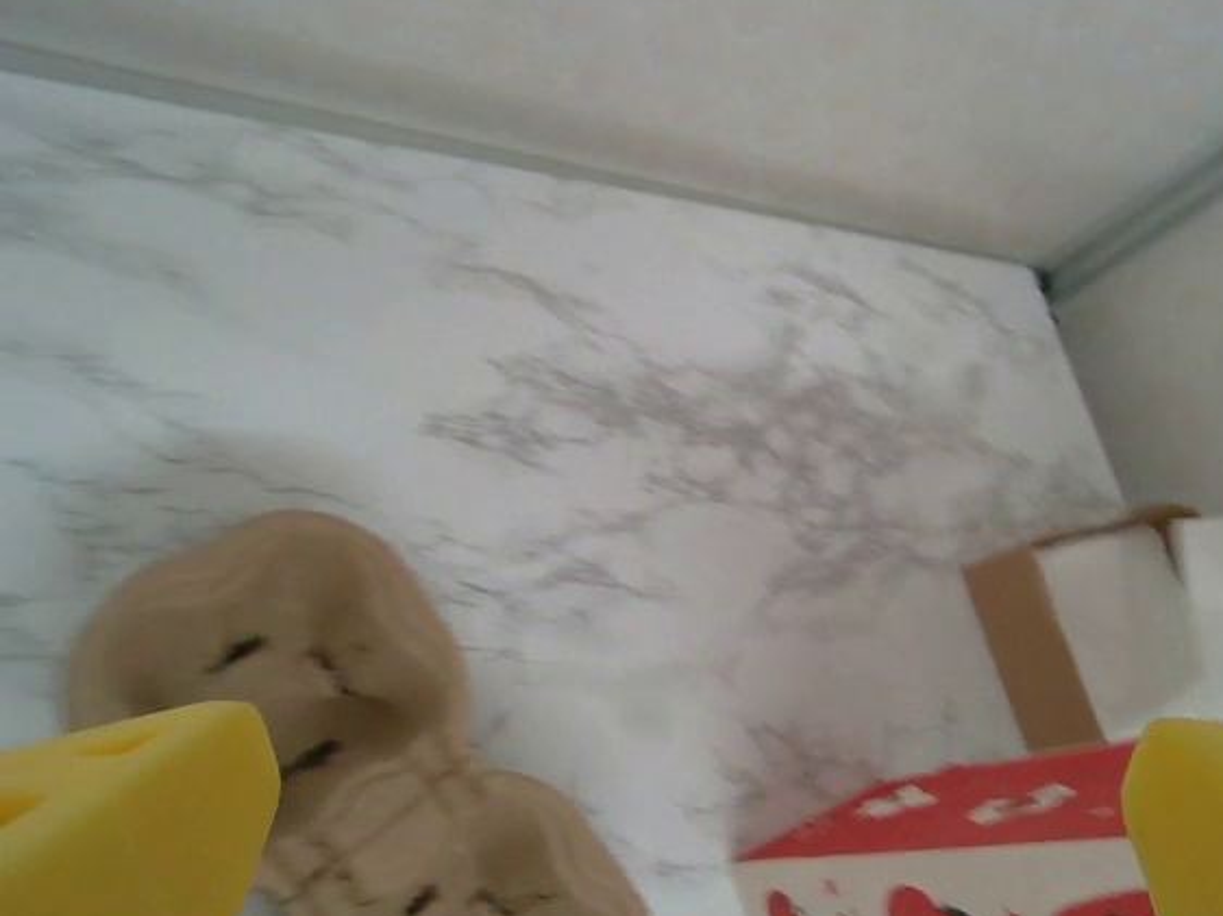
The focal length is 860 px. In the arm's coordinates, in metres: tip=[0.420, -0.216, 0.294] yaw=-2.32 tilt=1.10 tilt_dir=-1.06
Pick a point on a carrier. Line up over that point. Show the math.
Carrier: pixel (329, 780)
Where the gripper would land: (343, 866)
Gap right in the picture ≈ -0.007 m
Gap up in the picture ≈ 0.026 m
Picture right, in the arm's axes = (cos(yaw), sin(yaw)) = (cos(-2.32), sin(-2.32)) = (-0.681, -0.732)
Picture up, in the arm's axes = (-sin(yaw), cos(yaw)) = (0.732, -0.681)
Move = gap right * picture right + gap up * picture up = -0.007 * (-0.681, -0.732) + 0.026 * (0.732, -0.681) = (0.024, -0.013) m
New position = tip + move = (0.420, -0.216) + (0.024, -0.013) = (0.444, -0.229) m
Length of the move = sqrt(0.024^2 + (-0.013)^2) = 0.027 m
Lined up before the move (within 0.02 m)? 0.027 >= 0.02, so no
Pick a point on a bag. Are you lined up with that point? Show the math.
Bag: pixel (1045, 897)
Where the gripper would land: (343, 866)
Gap right in the picture ≈ 0.192 m
Gap up in the picture ≈ -0.005 m
Picture right, in the arm's axes = (cos(yaw), sin(yaw)) = (cos(-2.32), sin(-2.32)) = (-0.681, -0.732)
Picture up, in the arm's axes = (-sin(yaw), cos(yaw)) = (0.732, -0.681)
Move = gap right * picture right + gap up * picture up = 0.192 * (-0.681, -0.732) + (-0.005) * (0.732, -0.681) = (-0.134, -0.137) m
New position = tip + move = (0.420, -0.216) + (-0.134, -0.137) = (0.286, -0.353) m
Length of the move = sqrt((-0.134)^2 + (-0.137)^2) = 0.192 m
Lined up (within 0.02 m)? 0.192 >= 0.02, so no
